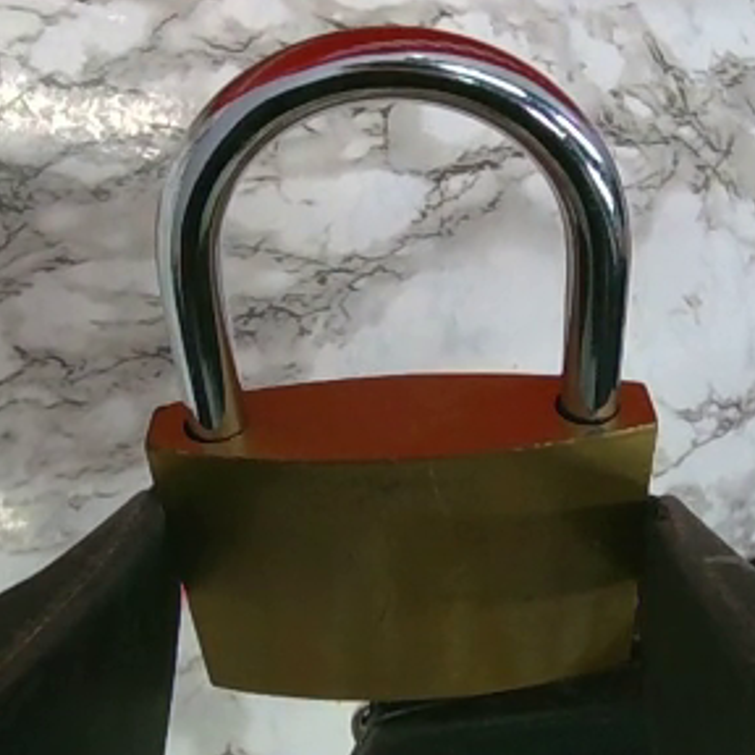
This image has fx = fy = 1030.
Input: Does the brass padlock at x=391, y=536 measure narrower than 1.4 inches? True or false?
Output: false
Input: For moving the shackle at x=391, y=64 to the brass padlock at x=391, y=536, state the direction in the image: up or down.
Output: down
